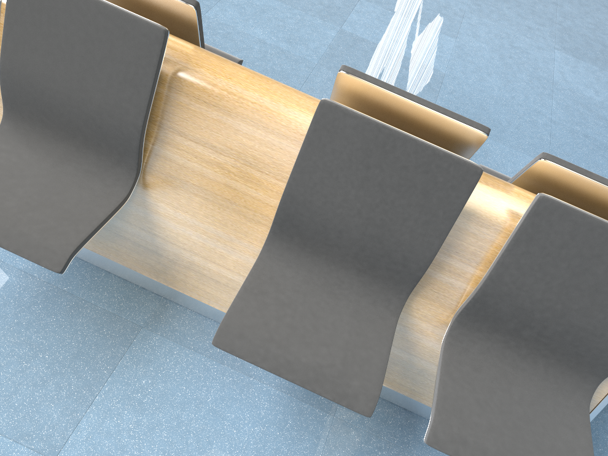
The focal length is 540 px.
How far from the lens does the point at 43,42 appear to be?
161cm

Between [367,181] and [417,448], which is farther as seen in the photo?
[417,448]

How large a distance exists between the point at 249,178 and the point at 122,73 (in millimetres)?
486

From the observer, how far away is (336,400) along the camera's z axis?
151cm

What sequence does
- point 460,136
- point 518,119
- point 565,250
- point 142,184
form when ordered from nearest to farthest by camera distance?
1. point 565,250
2. point 460,136
3. point 142,184
4. point 518,119

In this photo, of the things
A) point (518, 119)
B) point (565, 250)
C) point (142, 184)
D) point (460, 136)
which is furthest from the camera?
point (518, 119)

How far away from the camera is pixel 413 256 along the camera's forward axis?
1.63m

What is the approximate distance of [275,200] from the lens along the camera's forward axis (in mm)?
1737

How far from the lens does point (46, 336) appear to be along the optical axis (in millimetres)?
1808

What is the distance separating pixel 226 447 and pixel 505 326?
95cm

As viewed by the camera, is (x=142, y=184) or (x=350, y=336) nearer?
(x=350, y=336)

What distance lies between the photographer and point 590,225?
1484mm

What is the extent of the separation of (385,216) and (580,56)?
344 centimetres

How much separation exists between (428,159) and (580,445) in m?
0.95

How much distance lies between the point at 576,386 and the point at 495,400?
0.30 meters

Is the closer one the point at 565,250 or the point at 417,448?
the point at 565,250

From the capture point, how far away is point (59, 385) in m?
1.72

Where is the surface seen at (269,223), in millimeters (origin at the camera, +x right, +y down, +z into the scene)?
(-113, -16, 1776)

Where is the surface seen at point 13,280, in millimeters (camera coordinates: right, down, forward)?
(-1016, 185, 1900)

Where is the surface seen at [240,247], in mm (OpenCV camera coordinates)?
(-215, 64, 1840)

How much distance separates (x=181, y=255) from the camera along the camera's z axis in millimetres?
1912

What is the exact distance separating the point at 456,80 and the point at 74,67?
255 cm

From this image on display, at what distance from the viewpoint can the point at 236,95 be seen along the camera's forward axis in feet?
5.35
